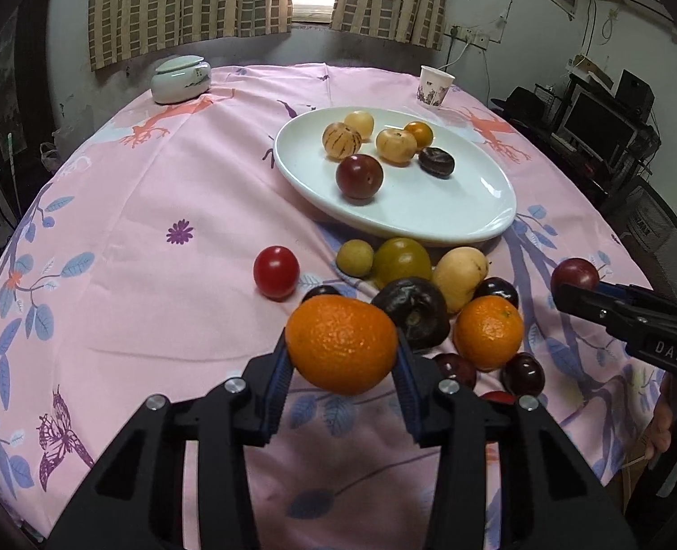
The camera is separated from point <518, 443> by 52mm.
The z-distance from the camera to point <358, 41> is 850mm.
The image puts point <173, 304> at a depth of 162mm.
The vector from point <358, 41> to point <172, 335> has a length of 1253mm.
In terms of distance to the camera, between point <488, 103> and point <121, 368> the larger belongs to point <488, 103>.
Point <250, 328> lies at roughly 160mm from the camera.
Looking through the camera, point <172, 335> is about 149mm away.
